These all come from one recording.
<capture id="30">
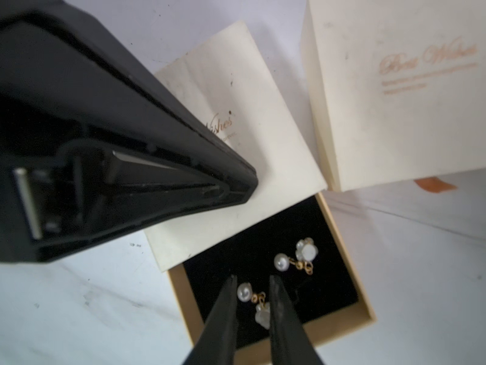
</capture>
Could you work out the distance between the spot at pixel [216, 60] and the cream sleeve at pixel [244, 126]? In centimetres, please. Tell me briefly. My estimate is 3.6 cm.
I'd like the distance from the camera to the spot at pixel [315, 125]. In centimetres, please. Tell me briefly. About 12.5 cm.
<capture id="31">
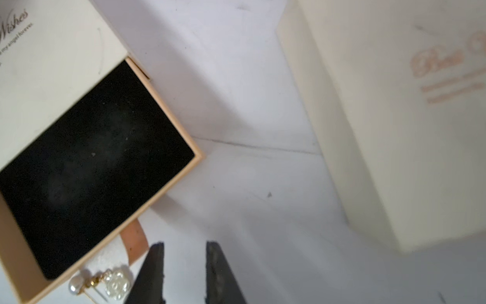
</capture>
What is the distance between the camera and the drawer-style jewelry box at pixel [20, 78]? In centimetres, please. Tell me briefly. Approximately 9.1 cm.
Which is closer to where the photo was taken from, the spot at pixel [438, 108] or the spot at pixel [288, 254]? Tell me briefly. The spot at pixel [438, 108] is closer.
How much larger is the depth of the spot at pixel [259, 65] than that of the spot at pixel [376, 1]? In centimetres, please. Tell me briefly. Estimated 3.2 cm.
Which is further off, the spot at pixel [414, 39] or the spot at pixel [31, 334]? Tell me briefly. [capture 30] The spot at pixel [31, 334], it's more distant.
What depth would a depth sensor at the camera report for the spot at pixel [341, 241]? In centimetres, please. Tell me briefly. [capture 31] It's 13.3 cm away.
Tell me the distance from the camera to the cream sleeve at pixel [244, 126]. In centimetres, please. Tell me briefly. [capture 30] Estimated at 10.1 cm.
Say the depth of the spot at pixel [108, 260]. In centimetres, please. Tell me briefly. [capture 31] Roughly 12.5 cm from the viewpoint.
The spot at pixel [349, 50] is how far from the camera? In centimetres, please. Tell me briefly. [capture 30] I'd say 9.4 cm.
